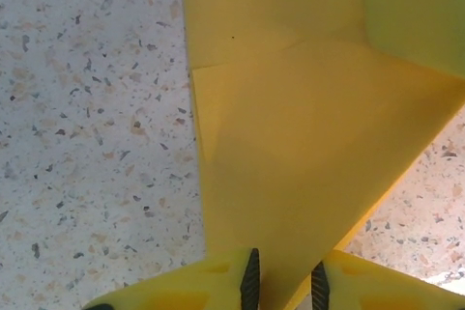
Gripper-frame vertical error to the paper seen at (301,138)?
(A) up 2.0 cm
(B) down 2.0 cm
A
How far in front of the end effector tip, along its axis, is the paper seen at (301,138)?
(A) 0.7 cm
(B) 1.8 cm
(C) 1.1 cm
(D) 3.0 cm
D
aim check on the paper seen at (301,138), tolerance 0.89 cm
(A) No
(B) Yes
A
